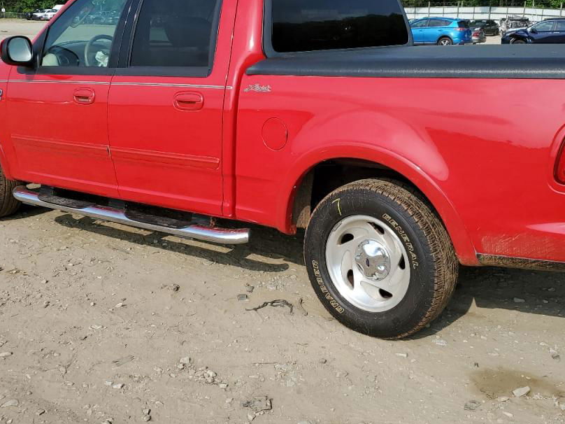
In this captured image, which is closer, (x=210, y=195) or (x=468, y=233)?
(x=468, y=233)

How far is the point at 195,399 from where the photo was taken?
3.26 meters

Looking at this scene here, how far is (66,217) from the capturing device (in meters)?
6.14

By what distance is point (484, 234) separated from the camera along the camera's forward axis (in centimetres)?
325

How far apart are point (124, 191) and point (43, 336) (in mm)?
1264

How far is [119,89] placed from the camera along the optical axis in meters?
4.54

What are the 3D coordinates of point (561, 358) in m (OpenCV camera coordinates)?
(1.49, 0.78, 3.54)

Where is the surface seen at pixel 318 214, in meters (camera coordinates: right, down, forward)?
(0.21, 0.01, 3.83)

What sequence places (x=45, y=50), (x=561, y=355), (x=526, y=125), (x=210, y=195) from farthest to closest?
(x=45, y=50) > (x=210, y=195) > (x=561, y=355) > (x=526, y=125)

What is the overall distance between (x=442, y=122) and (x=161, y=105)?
1928 mm

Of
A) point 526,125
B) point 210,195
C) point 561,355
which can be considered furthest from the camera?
point 210,195

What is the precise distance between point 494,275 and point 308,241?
156 cm

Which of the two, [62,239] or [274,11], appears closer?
[274,11]

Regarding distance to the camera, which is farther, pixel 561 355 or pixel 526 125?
pixel 561 355

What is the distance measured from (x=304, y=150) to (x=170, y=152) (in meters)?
1.04

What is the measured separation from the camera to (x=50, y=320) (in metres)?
4.13

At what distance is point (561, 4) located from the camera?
5605 cm

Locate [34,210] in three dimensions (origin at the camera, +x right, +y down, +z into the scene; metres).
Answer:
(-2.31, -0.02, 6.36)

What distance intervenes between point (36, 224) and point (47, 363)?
258 centimetres

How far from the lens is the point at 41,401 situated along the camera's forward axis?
129 inches

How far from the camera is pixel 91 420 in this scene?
3.11 metres

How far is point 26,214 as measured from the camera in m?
6.22

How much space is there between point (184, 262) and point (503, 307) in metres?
2.28
